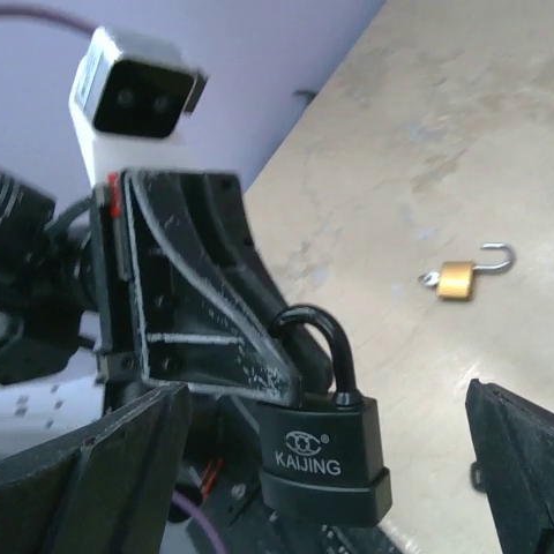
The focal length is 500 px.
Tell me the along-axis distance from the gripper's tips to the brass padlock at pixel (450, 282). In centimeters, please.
24.7 cm
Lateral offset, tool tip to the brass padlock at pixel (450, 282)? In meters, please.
0.112 m to the right
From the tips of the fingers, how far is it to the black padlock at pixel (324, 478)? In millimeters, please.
74 mm
